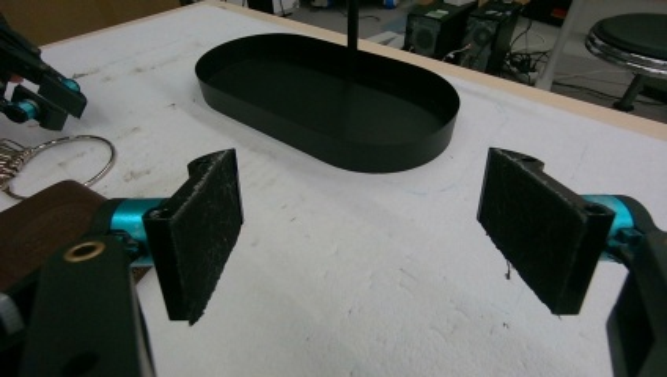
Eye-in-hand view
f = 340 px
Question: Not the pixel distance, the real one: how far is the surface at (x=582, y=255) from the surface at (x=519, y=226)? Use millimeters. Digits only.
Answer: 21

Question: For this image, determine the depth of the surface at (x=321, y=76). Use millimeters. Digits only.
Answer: 411

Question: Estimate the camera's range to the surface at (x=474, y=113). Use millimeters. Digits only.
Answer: 343

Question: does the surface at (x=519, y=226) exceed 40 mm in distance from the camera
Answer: yes

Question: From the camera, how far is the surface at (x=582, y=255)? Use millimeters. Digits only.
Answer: 75

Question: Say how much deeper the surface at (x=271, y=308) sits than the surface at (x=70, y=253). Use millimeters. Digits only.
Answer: 133

